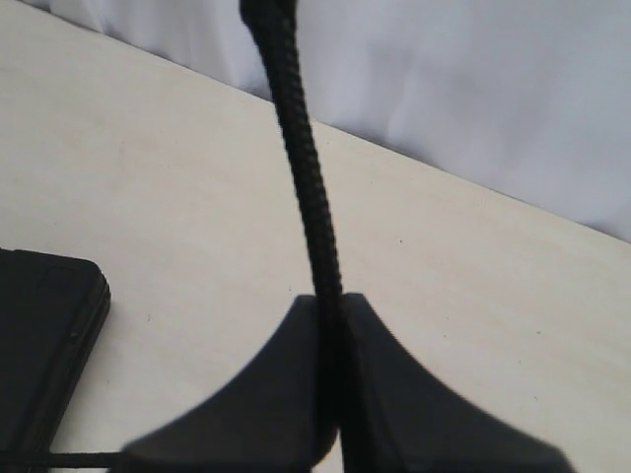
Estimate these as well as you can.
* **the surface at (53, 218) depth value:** 45.3cm
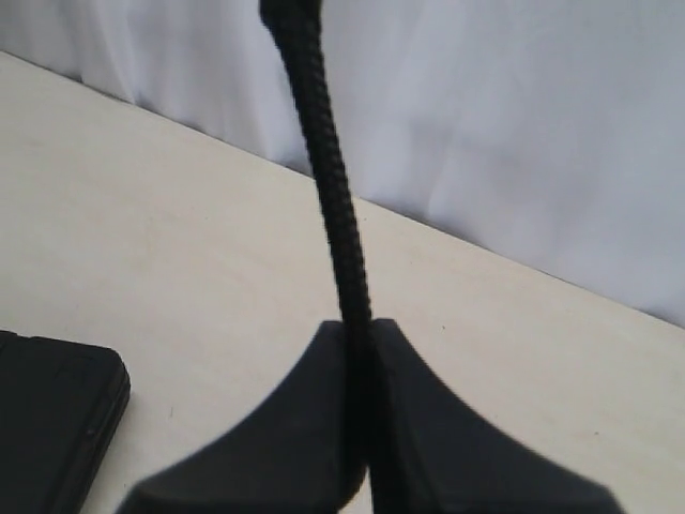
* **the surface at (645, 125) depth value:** 44.0cm
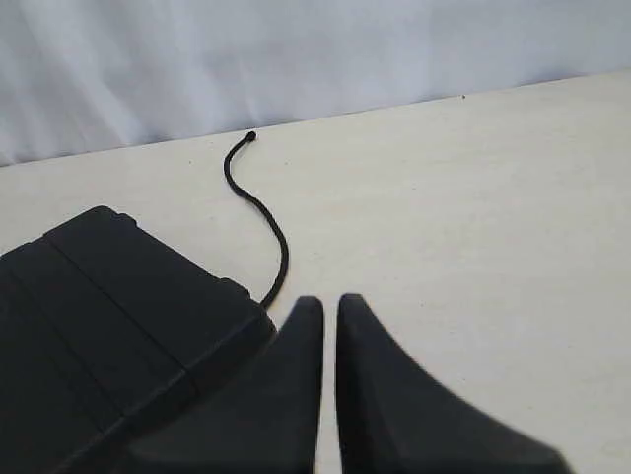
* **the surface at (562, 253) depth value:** 40.7cm
